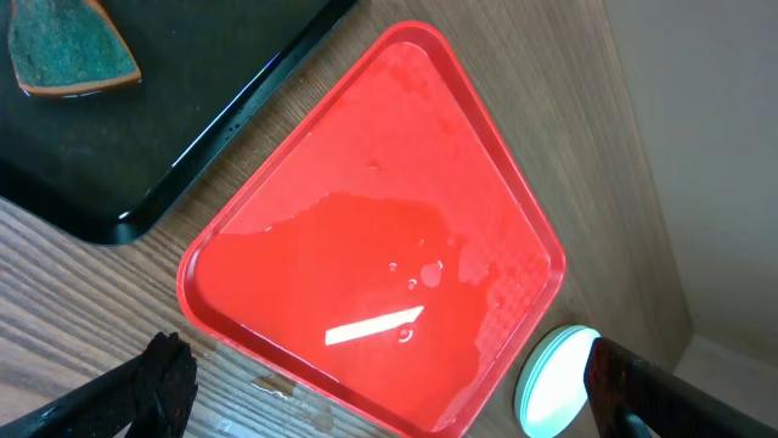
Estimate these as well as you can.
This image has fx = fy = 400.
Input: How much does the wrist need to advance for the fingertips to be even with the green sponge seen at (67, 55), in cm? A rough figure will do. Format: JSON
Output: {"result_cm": 14}
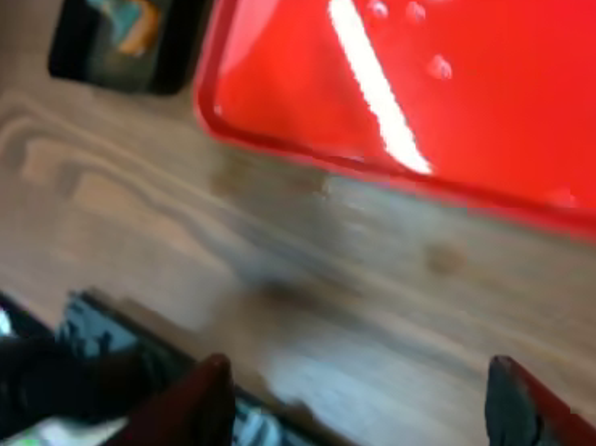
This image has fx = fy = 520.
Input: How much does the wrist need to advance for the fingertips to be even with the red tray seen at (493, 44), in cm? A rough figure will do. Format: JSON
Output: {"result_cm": 30}
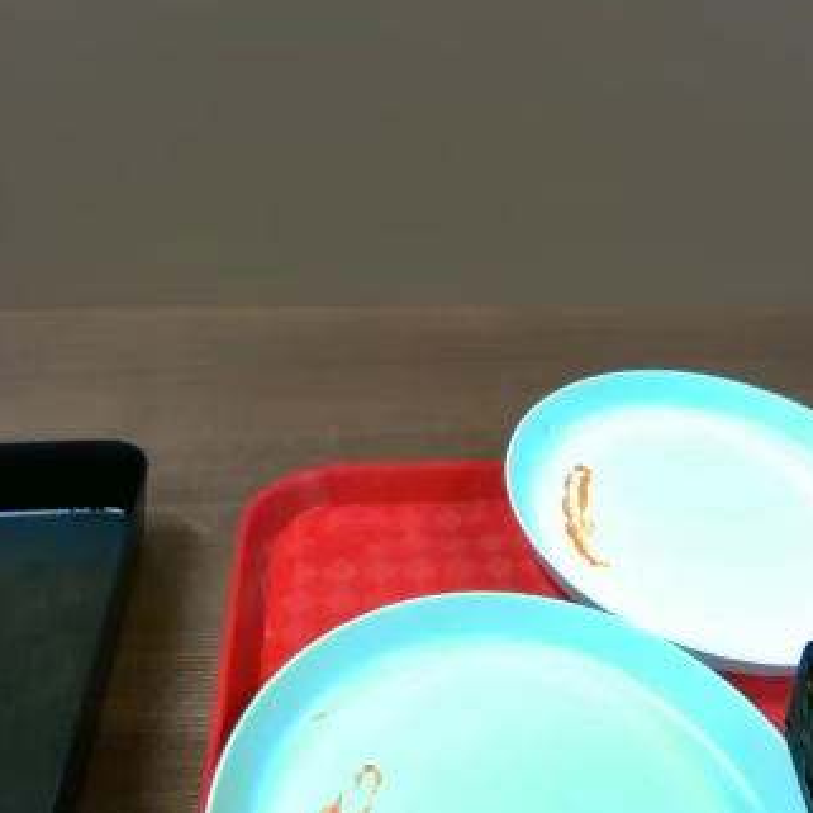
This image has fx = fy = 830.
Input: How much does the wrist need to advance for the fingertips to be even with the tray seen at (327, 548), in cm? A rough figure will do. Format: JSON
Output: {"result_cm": 24}
